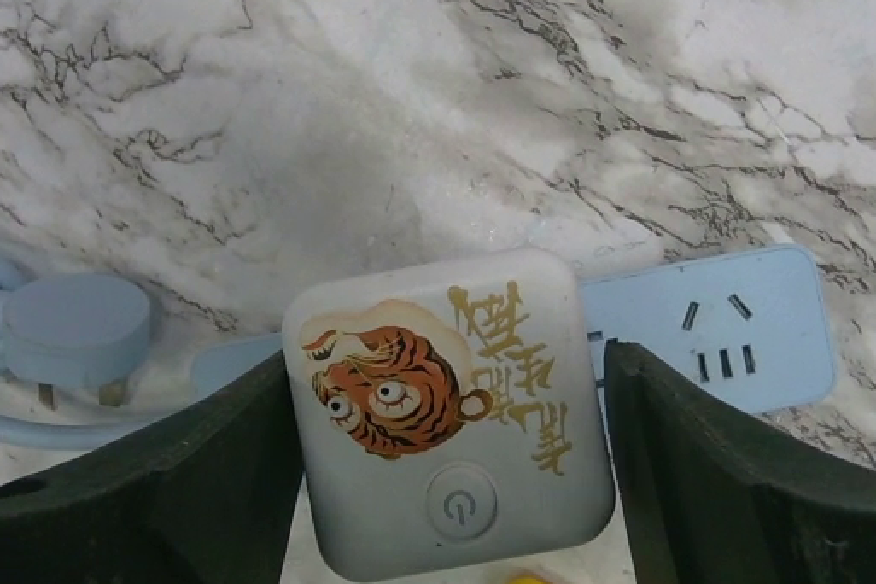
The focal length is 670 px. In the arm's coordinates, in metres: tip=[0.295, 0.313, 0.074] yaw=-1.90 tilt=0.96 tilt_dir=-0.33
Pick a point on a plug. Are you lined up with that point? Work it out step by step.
Plug: pixel (75, 328)
Where the gripper would land if lowered vertically: (467, 360)
Gap right in the picture ≈ -0.109 m
Gap up in the picture ≈ 0.008 m
Picture right, in the arm's axes = (cos(yaw), sin(yaw)) = (cos(-1.90), sin(-1.90)) = (-0.323, -0.946)
Picture up, in the arm's axes = (-sin(yaw), cos(yaw)) = (0.946, -0.323)
Move = gap right * picture right + gap up * picture up = -0.109 * (-0.323, -0.946) + 0.008 * (0.946, -0.323) = (0.043, 0.101) m
New position = tip + move = (0.295, 0.313) + (0.043, 0.101) = (0.338, 0.414) m
Distance to move = sqrt(0.043^2 + 0.101^2) = 0.110 m
Lined up (within 0.02 m)? 0.110 >= 0.02, so no
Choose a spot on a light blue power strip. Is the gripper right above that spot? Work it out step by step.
Light blue power strip: pixel (736, 320)
Where the gripper would land if lowered vertically: (467, 360)
Gap right in the picture ≈ 0.071 m
Gap up in the picture ≈ 0.008 m
Picture right, in the arm's axes = (cos(yaw), sin(yaw)) = (cos(-1.90), sin(-1.90)) = (-0.323, -0.946)
Picture up, in the arm's axes = (-sin(yaw), cos(yaw)) = (0.946, -0.323)
Move = gap right * picture right + gap up * picture up = 0.071 * (-0.323, -0.946) + 0.008 * (0.946, -0.323) = (-0.015, -0.070) m
New position = tip + move = (0.295, 0.313) + (-0.015, -0.070) = (0.280, 0.243) m
Distance to move = sqrt((-0.015)^2 + (-0.070)^2) = 0.072 m
Lined up (within 0.02 m)? 0.072 >= 0.02, so no
